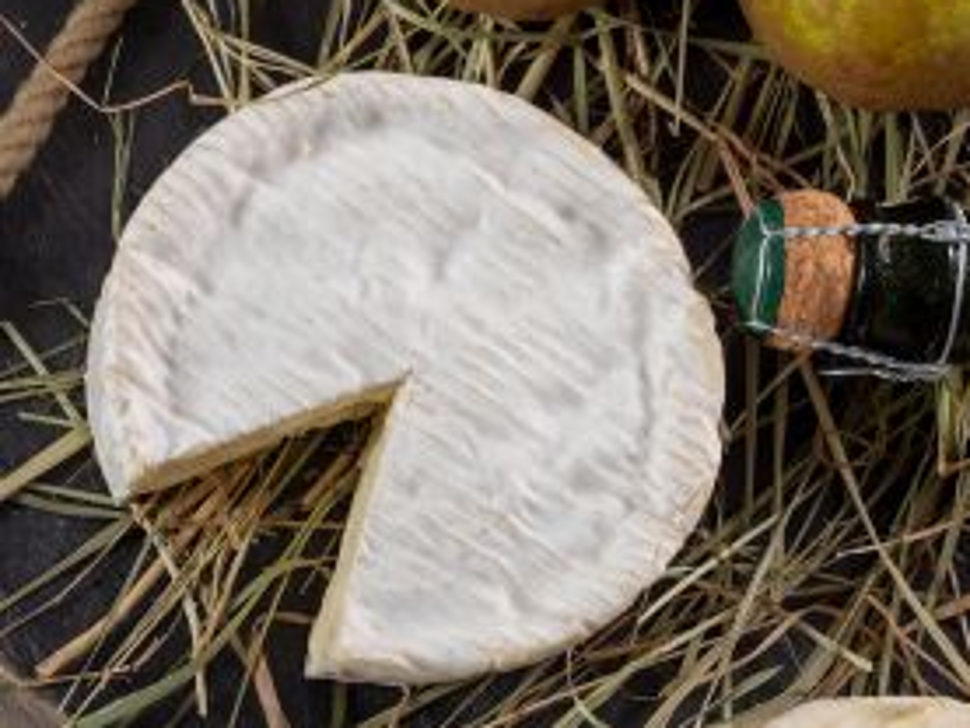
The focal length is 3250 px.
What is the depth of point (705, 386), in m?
0.613
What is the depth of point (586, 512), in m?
0.604
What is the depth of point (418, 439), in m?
0.601
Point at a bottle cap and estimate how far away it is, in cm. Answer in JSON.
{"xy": [796, 267], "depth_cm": 58.0}
